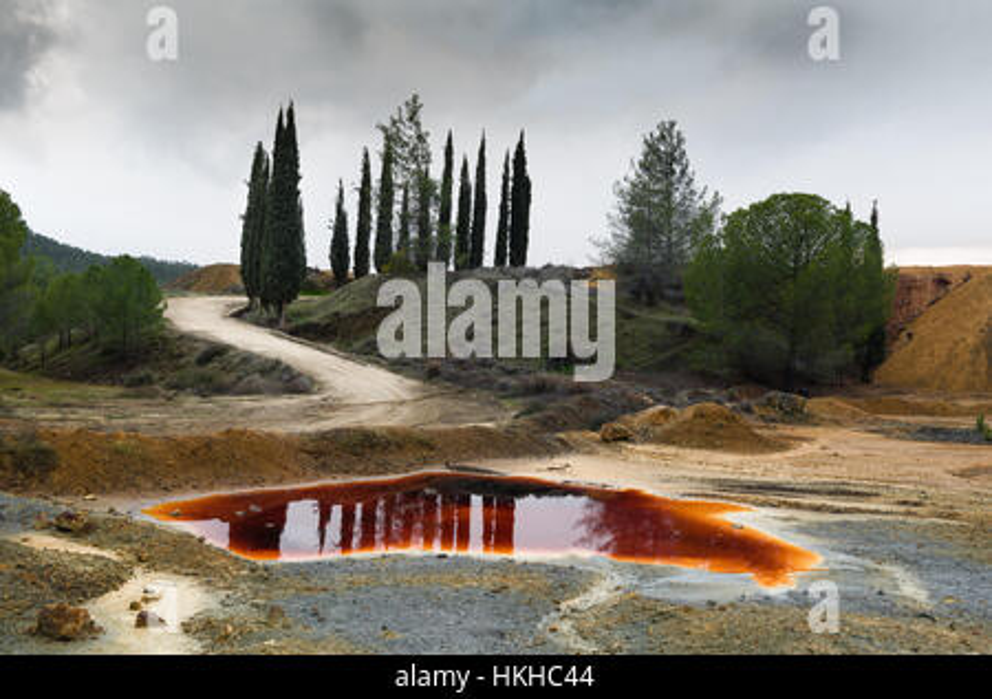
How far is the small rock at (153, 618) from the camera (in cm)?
697.5
